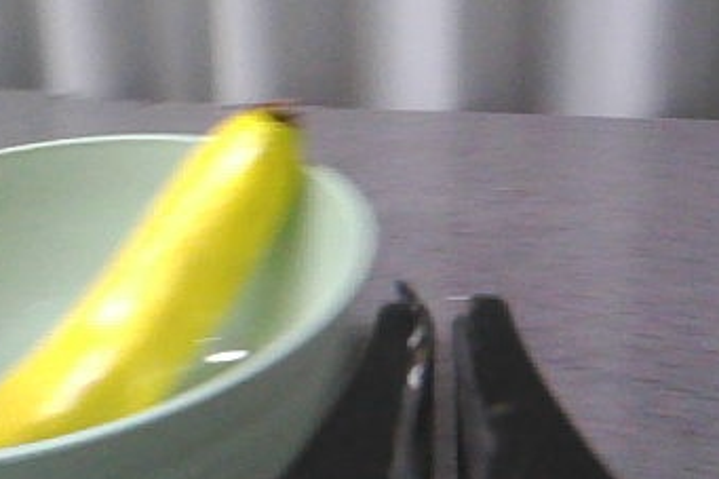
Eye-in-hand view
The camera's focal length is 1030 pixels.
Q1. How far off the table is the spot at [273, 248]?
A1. 6.7 cm

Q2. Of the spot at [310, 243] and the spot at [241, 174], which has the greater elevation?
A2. the spot at [241, 174]

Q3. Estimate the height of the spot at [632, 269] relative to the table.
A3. 0.0 cm

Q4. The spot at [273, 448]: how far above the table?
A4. 6.6 cm

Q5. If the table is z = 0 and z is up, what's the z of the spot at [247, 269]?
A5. 6.5 cm

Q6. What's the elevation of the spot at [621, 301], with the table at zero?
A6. 0.0 cm

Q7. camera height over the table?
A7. 24.2 cm

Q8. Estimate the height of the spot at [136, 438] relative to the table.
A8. 9.1 cm

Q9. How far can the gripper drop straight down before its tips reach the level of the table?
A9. 17.4 cm

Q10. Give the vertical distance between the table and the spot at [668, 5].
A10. 7.4 cm

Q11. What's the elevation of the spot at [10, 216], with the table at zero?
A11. 7.2 cm

